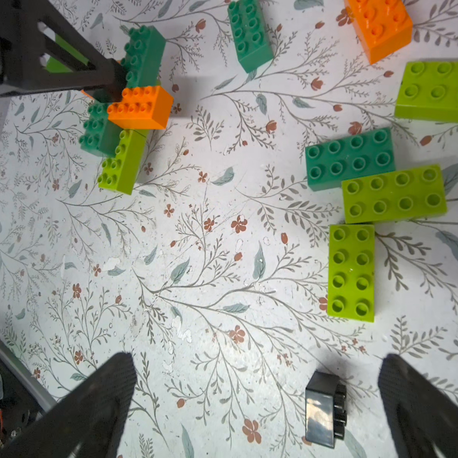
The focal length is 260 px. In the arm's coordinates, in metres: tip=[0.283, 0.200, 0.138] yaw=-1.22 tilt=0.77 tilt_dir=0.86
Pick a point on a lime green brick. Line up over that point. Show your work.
Lime green brick: pixel (350, 304)
Spot straight below the gripper: (325, 320)
Offset right in the picture ≈ 0.022 m
Offset up in the picture ≈ 0.014 m
Picture right, in the arm's axes = (cos(yaw), sin(yaw)) = (cos(-1.22), sin(-1.22)) = (0.344, -0.939)
Picture up, in the arm's axes = (-sin(yaw), cos(yaw)) = (0.939, 0.344)
Move = offset right * picture right + offset up * picture up = 0.022 * (0.344, -0.939) + 0.014 * (0.939, 0.344) = (0.021, -0.016) m
New position = tip + move = (0.283, 0.200) + (0.021, -0.016) = (0.304, 0.184) m
Distance to move = sqrt(0.021^2 + (-0.016)^2) = 0.026 m
Lined up to begin with (within 0.02 m)? 0.026 >= 0.02, so no
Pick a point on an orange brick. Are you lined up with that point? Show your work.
Orange brick: pixel (142, 110)
Spot straight below the gripper: (325, 320)
Offset right in the picture ≈ -0.151 m
Offset up in the picture ≈ 0.176 m
Picture right, in the arm's axes = (cos(yaw), sin(yaw)) = (cos(-1.22), sin(-1.22)) = (0.344, -0.939)
Picture up, in the arm's axes = (-sin(yaw), cos(yaw)) = (0.939, 0.344)
Move = offset right * picture right + offset up * picture up = -0.151 * (0.344, -0.939) + 0.176 * (0.939, 0.344) = (0.113, 0.202) m
New position = tip + move = (0.283, 0.200) + (0.113, 0.202) = (0.396, 0.402) m
Distance to move = sqrt(0.113^2 + 0.202^2) = 0.231 m
Lined up (within 0.02 m)? 0.231 >= 0.02, so no
